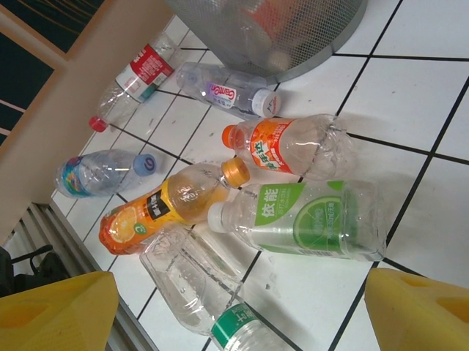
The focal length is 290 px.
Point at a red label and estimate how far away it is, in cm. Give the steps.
Position in the image: (149, 63)
Opposite edges: (139, 78), (161, 57)
Size in the image = √((161 - 139)² + (78 - 57)²) = 30 px
True size ≈ 5.3 cm
Depth = focal length · true size / size in the image = 290 · 5.3 / 30 = 51.2 cm
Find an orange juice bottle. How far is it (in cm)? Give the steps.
Position in the image: (183, 200)
Opposite edges: (162, 183), (184, 223)
Size in the image = √((184 - 162)² + (223 - 183)²) = 46 px
True size ≈ 5.2 cm
Depth = focal length · true size / size in the image = 290 · 5.2 / 46 = 32.8 cm
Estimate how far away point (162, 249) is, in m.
0.297
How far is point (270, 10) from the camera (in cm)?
29.4
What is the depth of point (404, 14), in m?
0.321
